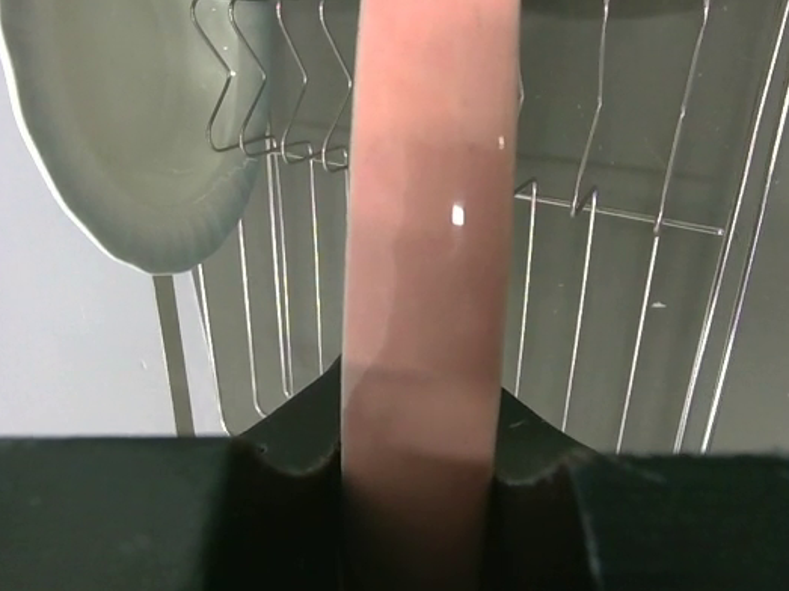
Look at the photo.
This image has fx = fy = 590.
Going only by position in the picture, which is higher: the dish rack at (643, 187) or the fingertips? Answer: The dish rack at (643, 187) is higher in the picture.
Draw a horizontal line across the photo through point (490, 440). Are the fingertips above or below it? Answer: In the photo, the fingertips are above point (490, 440).
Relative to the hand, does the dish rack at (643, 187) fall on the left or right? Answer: Should be right.
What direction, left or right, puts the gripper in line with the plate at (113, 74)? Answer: I'd say left.
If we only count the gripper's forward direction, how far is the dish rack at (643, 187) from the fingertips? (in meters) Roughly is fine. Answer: Close to 0.13 m.
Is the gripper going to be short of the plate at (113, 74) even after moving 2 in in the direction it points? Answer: Yep
